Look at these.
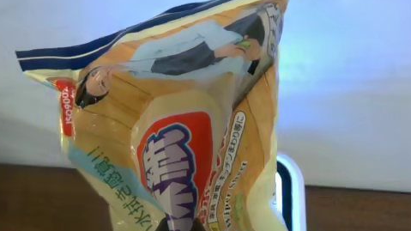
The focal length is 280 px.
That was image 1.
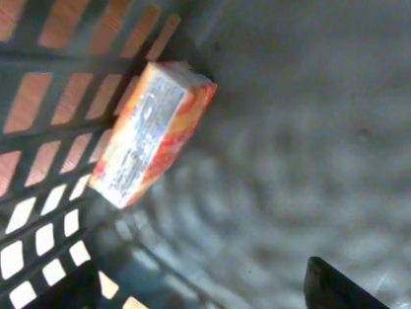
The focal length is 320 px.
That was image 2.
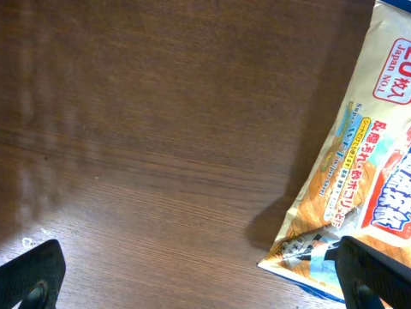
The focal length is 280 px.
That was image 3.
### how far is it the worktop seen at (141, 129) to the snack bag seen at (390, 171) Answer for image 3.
19.2 cm

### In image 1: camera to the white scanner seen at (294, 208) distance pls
17.6 cm

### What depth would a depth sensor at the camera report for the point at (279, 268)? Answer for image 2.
21.0 cm

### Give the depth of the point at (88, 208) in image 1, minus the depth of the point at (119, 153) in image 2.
15.2 cm

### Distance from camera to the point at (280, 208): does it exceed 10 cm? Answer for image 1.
yep

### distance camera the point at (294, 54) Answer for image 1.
18.0 cm

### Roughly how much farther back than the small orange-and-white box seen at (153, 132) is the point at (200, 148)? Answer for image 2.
5.0 cm

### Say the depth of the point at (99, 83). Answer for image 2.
14.6 cm

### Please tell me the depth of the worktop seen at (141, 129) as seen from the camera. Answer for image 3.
24.1 cm

